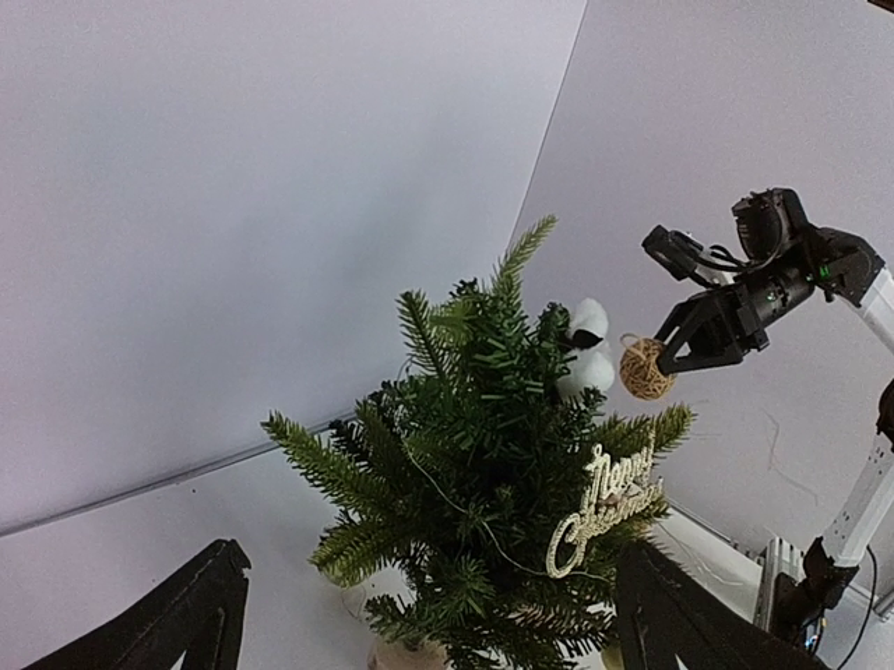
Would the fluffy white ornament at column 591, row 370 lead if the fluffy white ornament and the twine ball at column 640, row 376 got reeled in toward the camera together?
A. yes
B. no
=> A
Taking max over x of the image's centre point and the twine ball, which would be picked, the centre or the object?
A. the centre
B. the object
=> B
